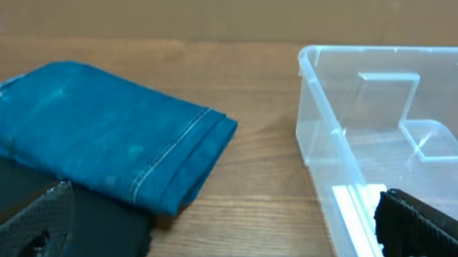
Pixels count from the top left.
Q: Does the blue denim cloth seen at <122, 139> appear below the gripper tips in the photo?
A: no
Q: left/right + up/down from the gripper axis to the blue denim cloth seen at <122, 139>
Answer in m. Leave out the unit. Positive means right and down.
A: [-0.13, 0.16]
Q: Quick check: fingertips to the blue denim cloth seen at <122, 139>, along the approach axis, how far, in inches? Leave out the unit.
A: 10
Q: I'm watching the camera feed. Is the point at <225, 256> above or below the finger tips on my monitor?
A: below
